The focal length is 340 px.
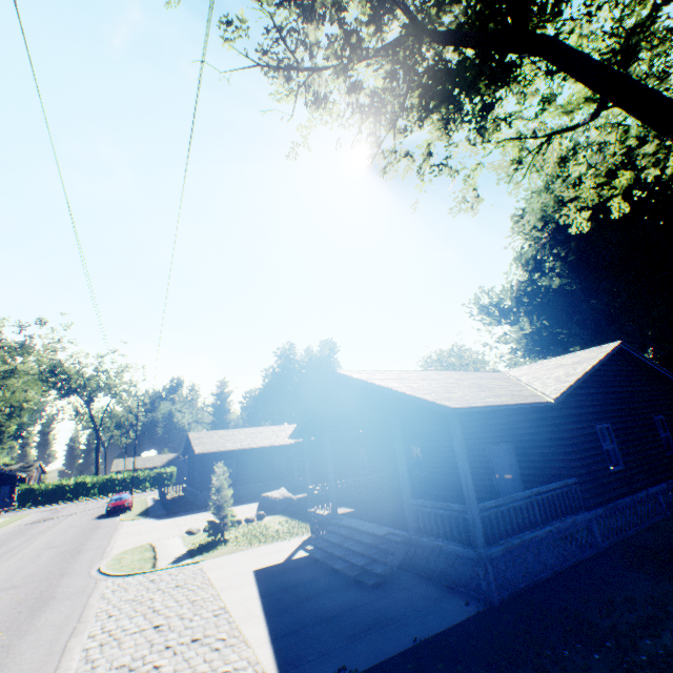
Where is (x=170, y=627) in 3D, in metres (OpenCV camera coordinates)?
(-4.12, 7.24, 8.38)

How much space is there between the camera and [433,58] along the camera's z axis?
379 inches

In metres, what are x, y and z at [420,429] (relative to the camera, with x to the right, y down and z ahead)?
(4.24, 4.71, 17.05)

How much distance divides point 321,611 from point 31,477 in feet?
248

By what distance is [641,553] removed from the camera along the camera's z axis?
9.70 m

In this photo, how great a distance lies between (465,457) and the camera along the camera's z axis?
8.76 meters

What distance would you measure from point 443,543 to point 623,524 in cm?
709

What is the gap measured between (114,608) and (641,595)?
13786 mm

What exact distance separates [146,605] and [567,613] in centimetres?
1095

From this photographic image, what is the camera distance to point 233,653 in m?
7.05

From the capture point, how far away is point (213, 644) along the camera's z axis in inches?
294

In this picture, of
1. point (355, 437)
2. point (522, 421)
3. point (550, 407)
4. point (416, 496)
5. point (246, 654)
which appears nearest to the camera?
point (246, 654)

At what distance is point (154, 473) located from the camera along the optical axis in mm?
56094

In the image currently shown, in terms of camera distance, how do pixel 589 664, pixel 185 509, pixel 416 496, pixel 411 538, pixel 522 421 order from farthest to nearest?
pixel 185 509 → pixel 416 496 → pixel 522 421 → pixel 411 538 → pixel 589 664

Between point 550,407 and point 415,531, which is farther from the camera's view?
point 550,407

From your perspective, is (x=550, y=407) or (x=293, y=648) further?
(x=550, y=407)

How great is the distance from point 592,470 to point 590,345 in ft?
61.1

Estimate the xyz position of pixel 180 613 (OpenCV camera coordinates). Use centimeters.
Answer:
(-422, 749, 909)

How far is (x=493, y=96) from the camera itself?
33.6 feet

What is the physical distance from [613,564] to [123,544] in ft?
70.7

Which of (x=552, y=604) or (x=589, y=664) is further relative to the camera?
(x=552, y=604)

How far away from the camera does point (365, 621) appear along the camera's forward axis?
773 centimetres

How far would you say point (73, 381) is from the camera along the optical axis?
6094cm
